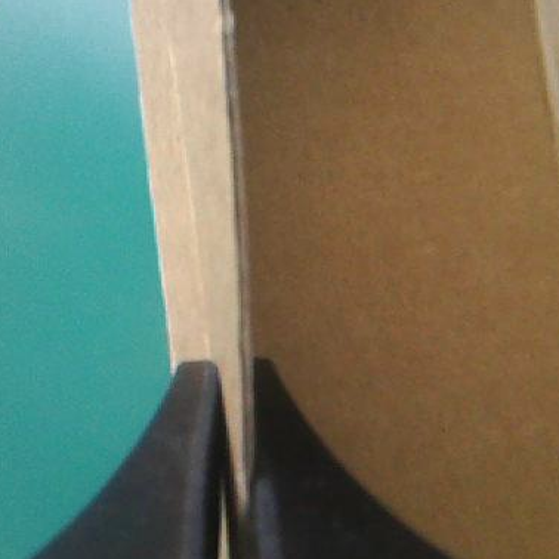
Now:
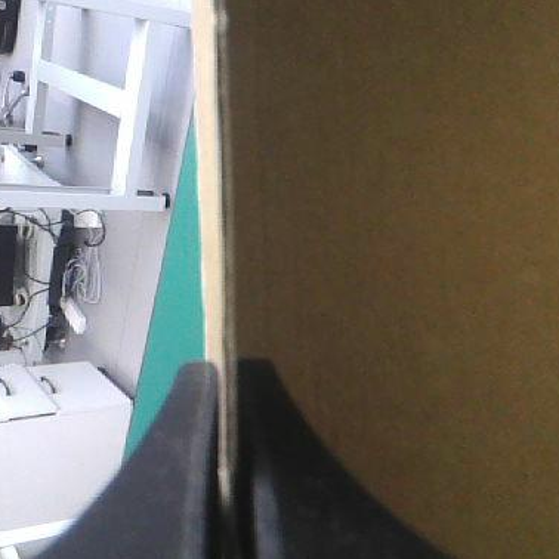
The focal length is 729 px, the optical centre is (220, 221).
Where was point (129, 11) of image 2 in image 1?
out of view
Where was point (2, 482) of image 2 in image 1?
out of view
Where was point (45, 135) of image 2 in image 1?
out of view
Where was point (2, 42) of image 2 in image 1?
out of view
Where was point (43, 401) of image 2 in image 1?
out of view
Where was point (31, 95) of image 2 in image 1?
out of view
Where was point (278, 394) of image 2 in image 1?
on the gripper
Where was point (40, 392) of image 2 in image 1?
out of view
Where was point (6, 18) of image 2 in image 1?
out of view
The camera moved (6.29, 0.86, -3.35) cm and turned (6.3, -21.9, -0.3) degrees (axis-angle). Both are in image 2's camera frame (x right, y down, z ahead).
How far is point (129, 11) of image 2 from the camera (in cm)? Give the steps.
Match in image 1: out of view, so can't triangulate
Depth ~ 214.4 cm
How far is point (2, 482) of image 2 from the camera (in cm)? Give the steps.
Match in image 1: out of view, so can't triangulate
Depth ~ 232.3 cm
